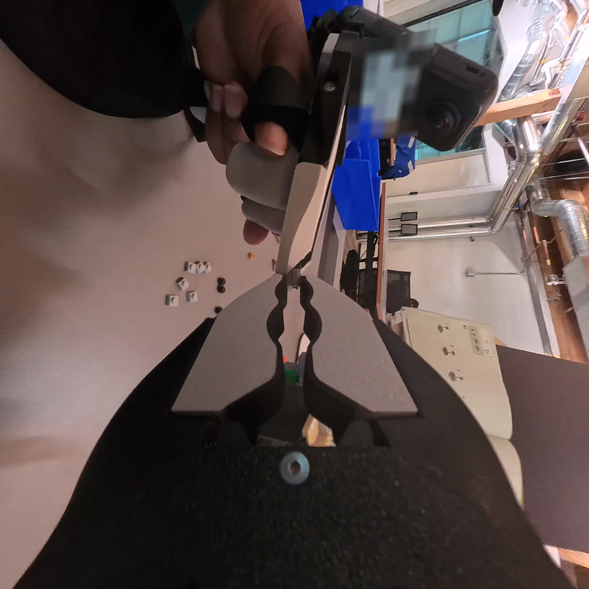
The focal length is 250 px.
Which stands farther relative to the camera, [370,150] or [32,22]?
[370,150]

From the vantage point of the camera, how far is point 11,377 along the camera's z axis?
11.5 cm

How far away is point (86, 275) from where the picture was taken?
0.464ft

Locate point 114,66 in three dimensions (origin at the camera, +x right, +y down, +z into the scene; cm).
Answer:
(-10.0, -12.6, 13.7)

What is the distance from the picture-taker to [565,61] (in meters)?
2.907

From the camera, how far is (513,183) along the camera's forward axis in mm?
3781

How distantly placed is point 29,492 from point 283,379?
0.151 meters

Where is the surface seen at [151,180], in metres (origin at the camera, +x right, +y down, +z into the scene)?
(-0.103, -0.082, 0.178)

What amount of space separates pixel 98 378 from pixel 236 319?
0.381ft

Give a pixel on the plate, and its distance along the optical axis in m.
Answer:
(293, 278), 0.136 m

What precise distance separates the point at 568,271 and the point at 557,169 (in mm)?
2167

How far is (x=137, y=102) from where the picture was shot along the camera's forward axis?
155 mm

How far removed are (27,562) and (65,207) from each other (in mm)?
178

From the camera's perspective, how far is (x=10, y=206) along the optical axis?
4.47 inches

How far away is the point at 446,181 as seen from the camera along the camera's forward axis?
492.3cm

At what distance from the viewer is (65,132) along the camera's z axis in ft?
0.431

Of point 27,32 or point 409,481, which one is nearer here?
point 409,481

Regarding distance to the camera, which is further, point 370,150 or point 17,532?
point 370,150
